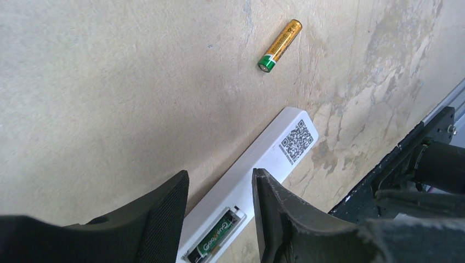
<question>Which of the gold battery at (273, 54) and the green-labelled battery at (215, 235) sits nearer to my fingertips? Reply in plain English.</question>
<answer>Looking at the gold battery at (273, 54) and the green-labelled battery at (215, 235), the one closer to the robot's fingers is the green-labelled battery.</answer>
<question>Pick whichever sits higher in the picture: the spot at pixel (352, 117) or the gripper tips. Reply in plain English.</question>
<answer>The spot at pixel (352, 117) is higher in the picture.</answer>
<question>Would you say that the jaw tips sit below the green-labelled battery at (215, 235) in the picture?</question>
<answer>No.</answer>
